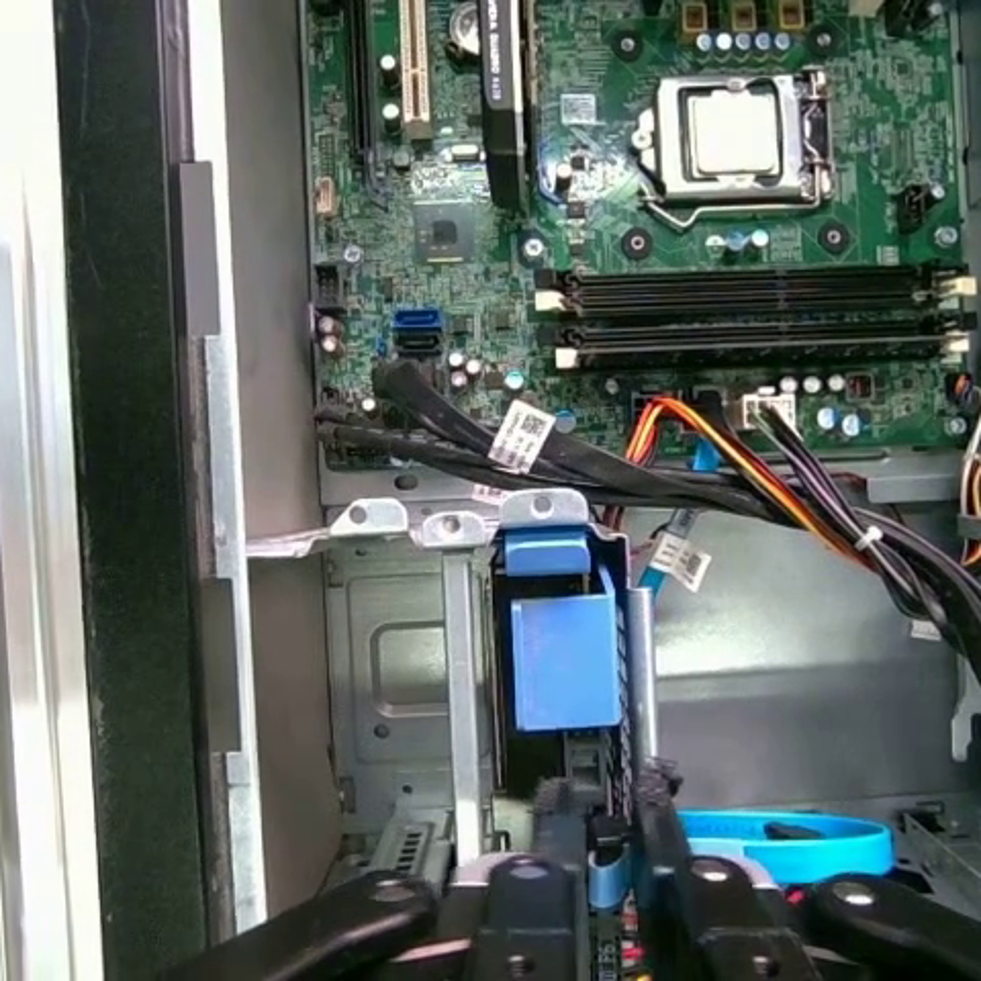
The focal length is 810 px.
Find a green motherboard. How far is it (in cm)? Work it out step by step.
Pixel: (413, 236)
Edges: (313, 224), (959, 224)
Span in the image = 959 - 313 = 646 px
Physical span ≈ 24.4 cm
Distance from the camera = focal length · physical span / span in the image = 810 · 24.4 / 646 = 30.6 cm
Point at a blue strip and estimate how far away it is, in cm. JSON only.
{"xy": [853, 847], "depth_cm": 16.6}
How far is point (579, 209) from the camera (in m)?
0.30
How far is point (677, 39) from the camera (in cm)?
30.1
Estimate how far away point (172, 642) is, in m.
0.14
